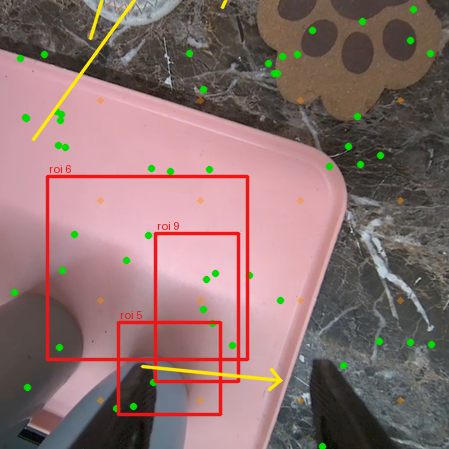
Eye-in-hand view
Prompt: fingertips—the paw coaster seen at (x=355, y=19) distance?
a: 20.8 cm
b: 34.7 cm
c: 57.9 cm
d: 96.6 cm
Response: a

